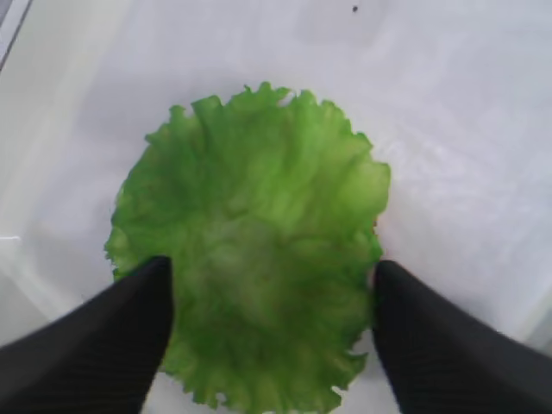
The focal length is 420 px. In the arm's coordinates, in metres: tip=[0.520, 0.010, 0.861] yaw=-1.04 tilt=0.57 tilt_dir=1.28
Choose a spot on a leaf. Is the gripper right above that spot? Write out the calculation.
Leaf: at (251, 225)
Going straight down, the gripper lands at: (302, 269)
Error right in the image ≈ -0.020 m
Error up in the image ≈ 0.014 m
Image right, in the arm's axes = (cos(yaw), sin(yaw)) = (cos(-1.04), sin(-1.04)) = (0.506, -0.862)
Image up, in the arm's axes = (-sin(yaw), cos(yaw)) = (0.862, 0.506)
Move = error right * image right + error up * image up = -0.020 * (0.506, -0.862) + 0.014 * (0.862, 0.506) = (0.002, 0.024) m
Goal = tip + move = (0.520, 0.010) + (0.002, 0.024) = (0.522, 0.034) m
Distance to move = sqrt(0.002^2 + 0.024^2) = 0.024 m
Lined up (within 0.02 m)? 0.024 >= 0.02, so no
